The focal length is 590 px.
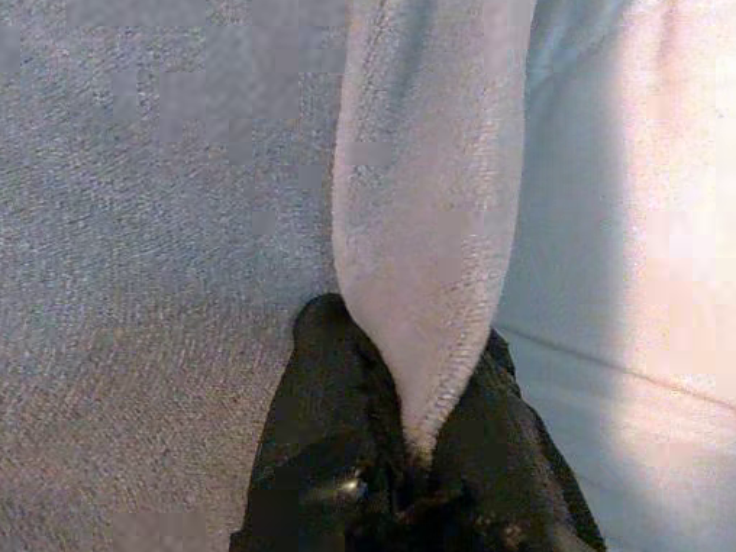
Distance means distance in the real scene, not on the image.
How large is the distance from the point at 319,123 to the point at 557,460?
0.207ft

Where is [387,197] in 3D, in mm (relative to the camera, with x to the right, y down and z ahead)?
(3, -11, 81)

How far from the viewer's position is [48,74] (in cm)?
9.4

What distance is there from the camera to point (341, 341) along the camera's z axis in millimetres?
73

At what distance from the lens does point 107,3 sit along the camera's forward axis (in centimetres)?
9.5

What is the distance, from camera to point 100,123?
9.4 centimetres

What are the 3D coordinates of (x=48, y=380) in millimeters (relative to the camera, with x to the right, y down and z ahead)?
(-47, 15, 85)

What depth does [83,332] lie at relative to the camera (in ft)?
0.288

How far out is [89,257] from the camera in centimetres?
9.1

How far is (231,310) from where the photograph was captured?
0.304ft

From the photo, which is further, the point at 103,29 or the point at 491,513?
the point at 103,29

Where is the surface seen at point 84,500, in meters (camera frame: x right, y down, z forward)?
(-0.040, 0.032, 0.082)

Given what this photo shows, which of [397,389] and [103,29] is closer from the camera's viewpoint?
[397,389]

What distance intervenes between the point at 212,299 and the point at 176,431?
0.81 inches

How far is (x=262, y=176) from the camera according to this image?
9.7 centimetres

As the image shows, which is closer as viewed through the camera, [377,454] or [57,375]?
[377,454]

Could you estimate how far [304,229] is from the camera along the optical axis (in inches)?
3.77

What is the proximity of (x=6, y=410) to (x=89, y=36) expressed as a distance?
6.0cm

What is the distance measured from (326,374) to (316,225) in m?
0.034
